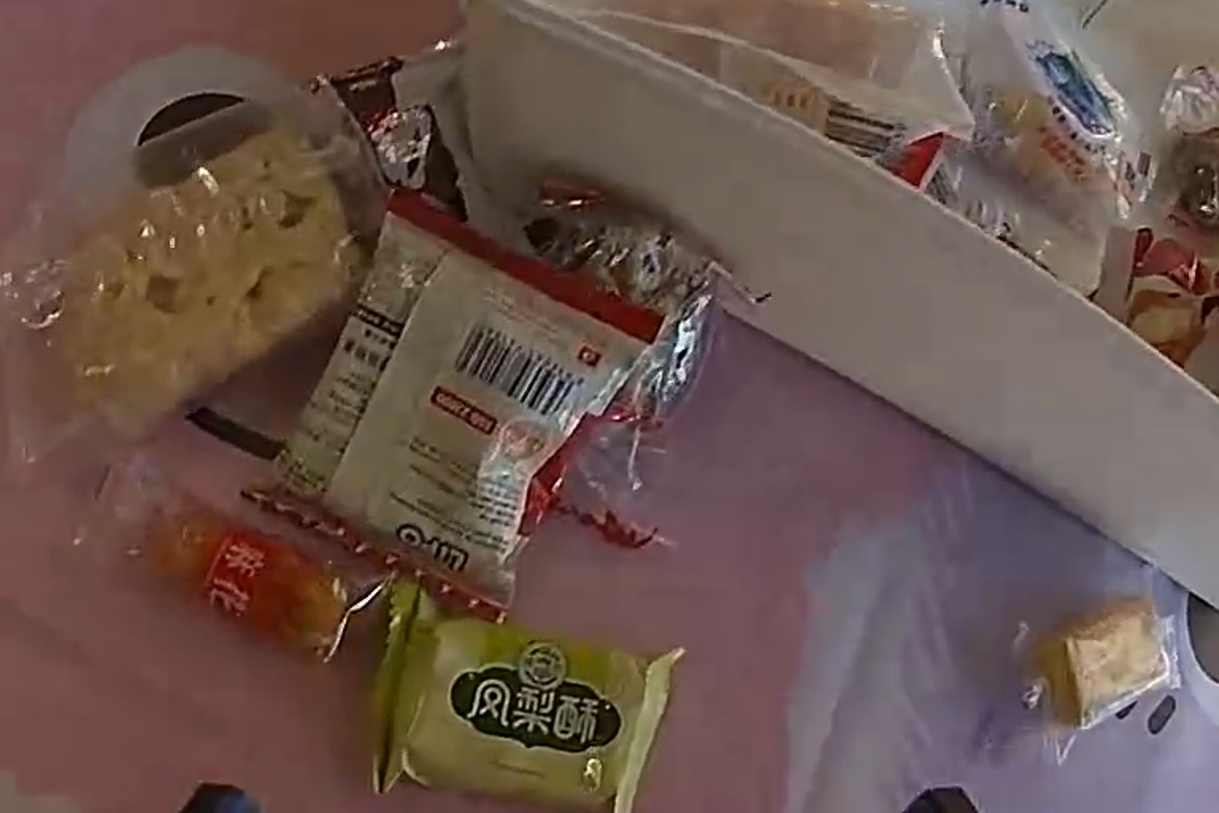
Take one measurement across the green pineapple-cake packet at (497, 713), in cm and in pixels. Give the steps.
Actual span ~ 6.5 cm
Edge pixels: (374, 681), (649, 753)
Apparent span = sqrt((649 - 374)**2 + (753 - 681)**2) = 284 px
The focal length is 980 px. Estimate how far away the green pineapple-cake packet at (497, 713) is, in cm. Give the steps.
Distance = focal length * actual span / apparent span = 980 * 6.5 / 284 = 22.4 cm
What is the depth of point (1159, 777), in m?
0.263
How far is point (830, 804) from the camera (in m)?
0.242
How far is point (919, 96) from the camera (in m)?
0.183
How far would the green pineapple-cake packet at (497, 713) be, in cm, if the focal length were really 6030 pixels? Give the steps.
Distance = focal length * actual span / apparent span = 6030 * 6.5 / 284 = 138.0 cm
